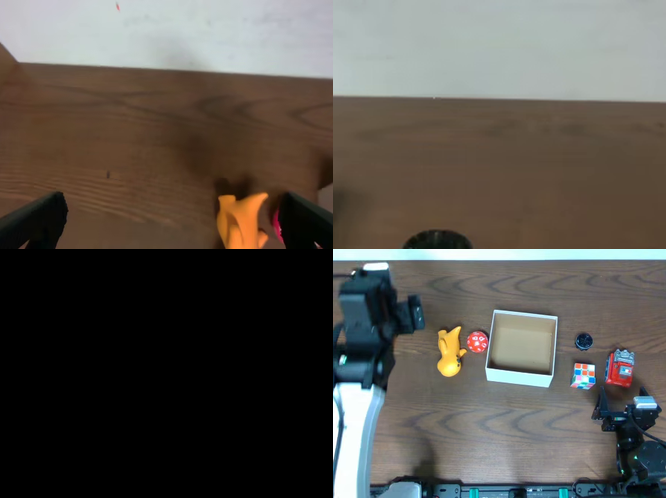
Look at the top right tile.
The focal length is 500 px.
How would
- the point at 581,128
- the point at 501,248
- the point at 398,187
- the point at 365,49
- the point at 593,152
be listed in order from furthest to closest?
the point at 365,49, the point at 581,128, the point at 593,152, the point at 398,187, the point at 501,248

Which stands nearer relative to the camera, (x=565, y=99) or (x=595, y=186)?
(x=595, y=186)

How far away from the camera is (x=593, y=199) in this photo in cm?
43.3

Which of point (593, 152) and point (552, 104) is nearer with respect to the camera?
point (593, 152)

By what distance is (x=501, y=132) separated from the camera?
54.5 cm

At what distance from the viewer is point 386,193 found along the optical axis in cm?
43.0

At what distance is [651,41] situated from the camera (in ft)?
1.982

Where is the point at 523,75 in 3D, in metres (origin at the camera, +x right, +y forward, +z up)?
(0.029, 0.619, 0.060)

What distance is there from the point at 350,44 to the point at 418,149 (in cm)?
18.1

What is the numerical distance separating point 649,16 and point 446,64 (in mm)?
245

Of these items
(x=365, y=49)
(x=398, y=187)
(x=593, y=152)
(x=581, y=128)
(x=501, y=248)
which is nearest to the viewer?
(x=501, y=248)

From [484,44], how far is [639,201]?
0.894ft

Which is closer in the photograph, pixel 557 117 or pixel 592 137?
pixel 592 137

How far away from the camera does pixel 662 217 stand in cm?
41.3

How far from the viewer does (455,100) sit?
61.9cm

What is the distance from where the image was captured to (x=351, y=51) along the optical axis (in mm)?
601

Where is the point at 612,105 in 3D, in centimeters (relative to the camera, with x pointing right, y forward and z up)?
(13.9, 62.2, 2.2)

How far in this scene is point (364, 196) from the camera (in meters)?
0.426

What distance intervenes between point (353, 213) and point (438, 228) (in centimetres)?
7.5

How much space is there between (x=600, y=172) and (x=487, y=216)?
0.426 feet

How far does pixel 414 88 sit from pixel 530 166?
215mm

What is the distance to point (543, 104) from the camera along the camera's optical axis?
619 millimetres

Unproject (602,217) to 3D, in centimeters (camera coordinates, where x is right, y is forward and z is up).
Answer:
(8.6, 41.0, -7.9)
